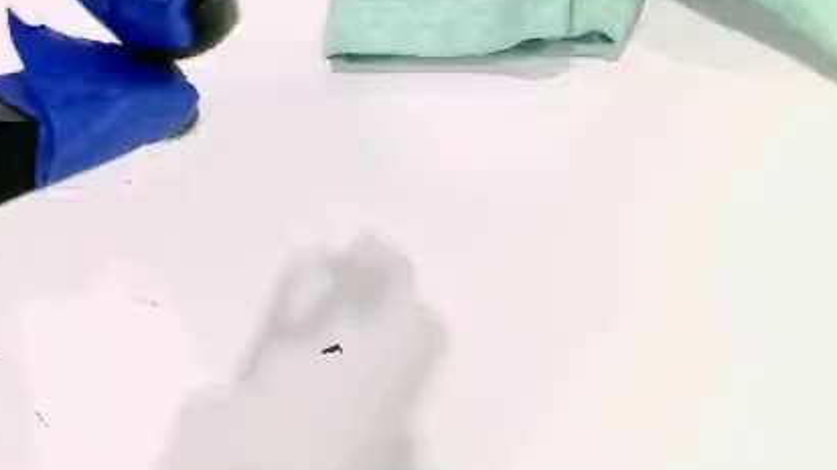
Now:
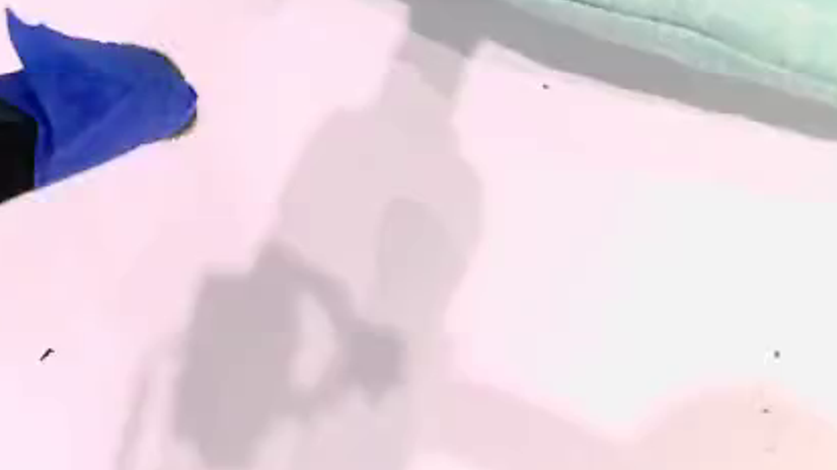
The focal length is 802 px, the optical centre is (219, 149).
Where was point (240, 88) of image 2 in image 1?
[793, 108]
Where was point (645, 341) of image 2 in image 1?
out of view
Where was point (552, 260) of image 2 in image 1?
out of view
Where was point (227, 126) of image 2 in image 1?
[755, 150]
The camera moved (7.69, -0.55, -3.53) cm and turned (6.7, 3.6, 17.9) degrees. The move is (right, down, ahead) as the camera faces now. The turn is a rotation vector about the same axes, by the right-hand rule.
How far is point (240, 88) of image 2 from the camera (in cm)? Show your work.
In image 1: (793, 108)
Lens distortion: too large to triangulate
Depth ~ 17.1 cm
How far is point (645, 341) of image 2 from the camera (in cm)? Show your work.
In image 1: out of view, so can't triangulate
Depth ~ 13.0 cm
